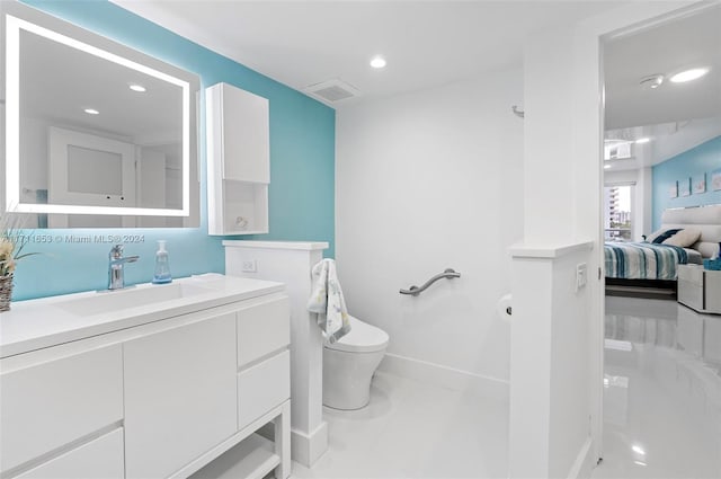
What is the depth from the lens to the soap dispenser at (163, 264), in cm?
177.6
